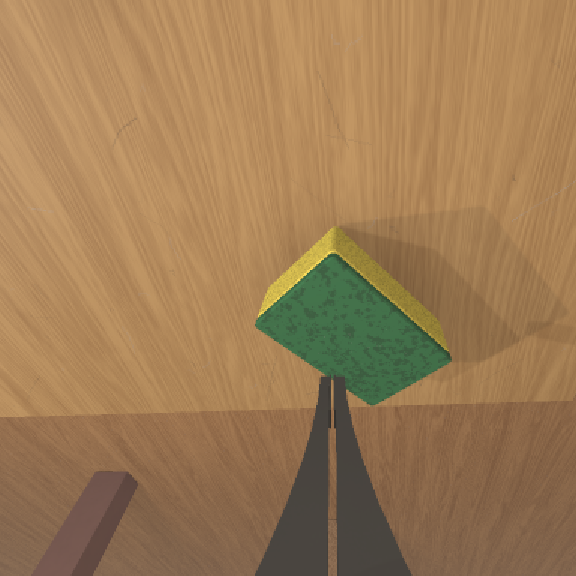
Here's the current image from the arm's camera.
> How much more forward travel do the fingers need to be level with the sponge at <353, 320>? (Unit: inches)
1.7 inches.
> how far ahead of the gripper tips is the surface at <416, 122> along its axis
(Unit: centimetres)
Roughly 7.3 centimetres.
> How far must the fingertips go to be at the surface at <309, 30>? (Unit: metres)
About 0.151 metres from the surface at <309, 30>.
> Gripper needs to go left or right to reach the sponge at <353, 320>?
For the sponge at <353, 320>, it's right.
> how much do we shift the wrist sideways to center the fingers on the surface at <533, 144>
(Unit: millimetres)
Estimate: 99 millimetres to the right.
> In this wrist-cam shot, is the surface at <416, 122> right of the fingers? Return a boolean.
True
